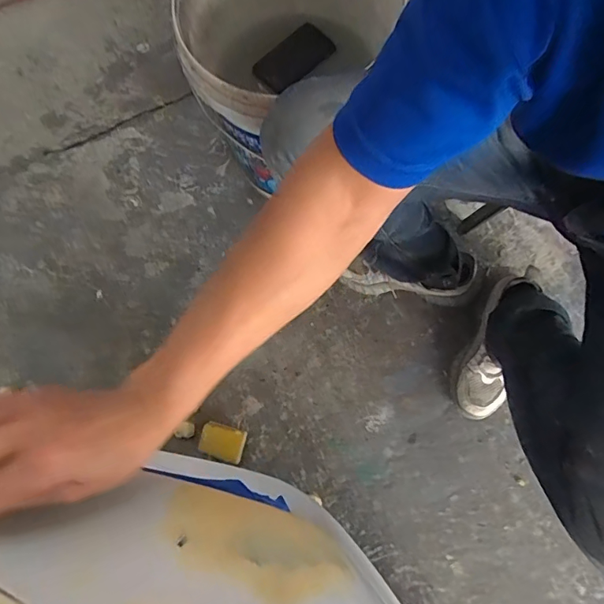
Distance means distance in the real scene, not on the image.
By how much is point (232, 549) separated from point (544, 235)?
808 mm

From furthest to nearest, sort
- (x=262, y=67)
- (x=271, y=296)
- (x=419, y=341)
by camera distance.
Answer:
(x=419, y=341), (x=262, y=67), (x=271, y=296)

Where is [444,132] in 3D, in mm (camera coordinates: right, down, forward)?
(86, -103, 271)

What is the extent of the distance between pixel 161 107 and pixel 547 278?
2.793ft

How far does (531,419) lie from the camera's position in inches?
21.93

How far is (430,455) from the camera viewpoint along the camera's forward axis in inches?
31.38

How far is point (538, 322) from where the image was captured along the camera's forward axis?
0.65 m

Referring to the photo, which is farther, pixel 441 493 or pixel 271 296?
pixel 441 493

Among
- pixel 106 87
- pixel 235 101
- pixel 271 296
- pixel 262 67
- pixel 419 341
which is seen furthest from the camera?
pixel 106 87

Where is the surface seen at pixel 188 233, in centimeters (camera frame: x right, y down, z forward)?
(-22.7, -13.6, 89.0)

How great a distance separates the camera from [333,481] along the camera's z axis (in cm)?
79.9

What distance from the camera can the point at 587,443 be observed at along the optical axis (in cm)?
46.8

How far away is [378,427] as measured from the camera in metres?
0.81

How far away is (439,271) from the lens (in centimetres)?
67.3

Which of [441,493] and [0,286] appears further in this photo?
[0,286]

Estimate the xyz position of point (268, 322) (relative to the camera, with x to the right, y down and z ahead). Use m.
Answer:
(-0.025, 0.016, 0.338)

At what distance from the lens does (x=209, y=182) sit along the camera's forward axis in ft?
2.99

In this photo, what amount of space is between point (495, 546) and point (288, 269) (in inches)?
28.20

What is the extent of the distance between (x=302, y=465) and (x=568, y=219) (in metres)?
0.58

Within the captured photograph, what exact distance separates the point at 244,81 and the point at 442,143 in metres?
0.61

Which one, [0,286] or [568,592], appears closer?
[568,592]

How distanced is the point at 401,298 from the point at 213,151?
1.590ft

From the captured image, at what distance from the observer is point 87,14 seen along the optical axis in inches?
40.10
